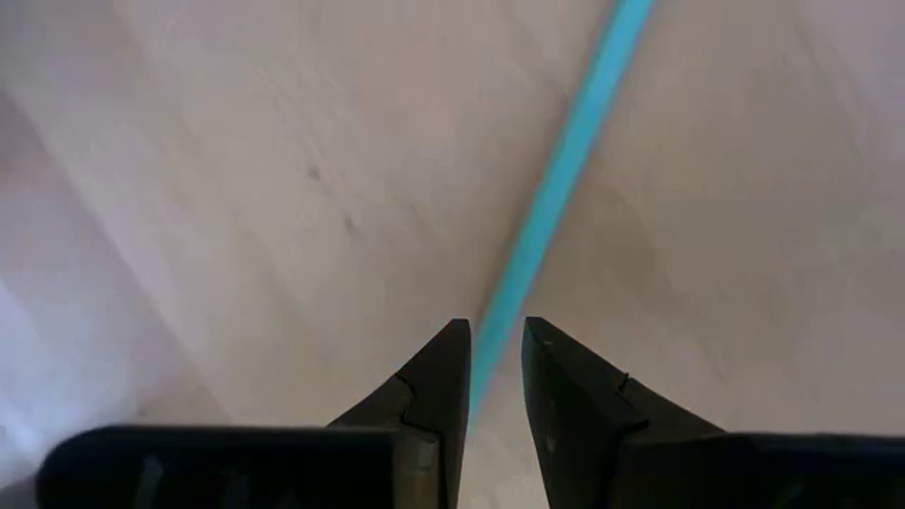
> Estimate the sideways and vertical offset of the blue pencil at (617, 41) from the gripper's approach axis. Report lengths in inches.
Right by 1.0in / up by 2.6in.
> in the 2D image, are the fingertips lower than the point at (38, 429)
No.
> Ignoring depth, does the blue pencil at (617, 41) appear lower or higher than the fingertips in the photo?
Higher.
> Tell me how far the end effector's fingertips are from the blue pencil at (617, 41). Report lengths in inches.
Approx. 2.9in.
